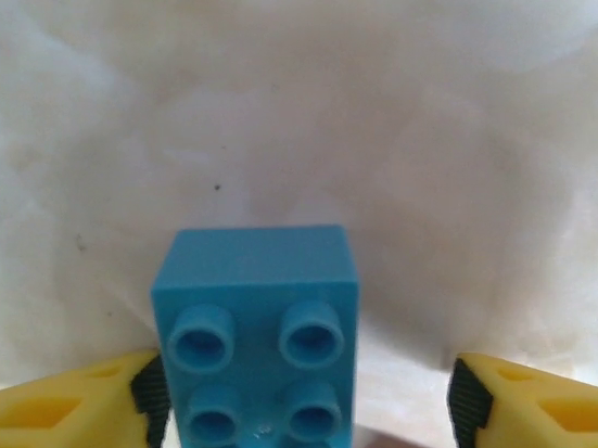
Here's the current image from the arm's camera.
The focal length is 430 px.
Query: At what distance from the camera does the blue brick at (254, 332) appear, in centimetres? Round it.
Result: 7cm
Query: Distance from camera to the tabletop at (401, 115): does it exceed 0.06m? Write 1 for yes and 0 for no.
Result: 1
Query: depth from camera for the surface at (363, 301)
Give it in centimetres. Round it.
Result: 9cm
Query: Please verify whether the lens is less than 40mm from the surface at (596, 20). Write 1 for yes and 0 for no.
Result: 0
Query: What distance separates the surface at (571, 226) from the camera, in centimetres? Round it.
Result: 8cm
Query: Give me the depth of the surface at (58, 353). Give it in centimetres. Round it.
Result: 9cm
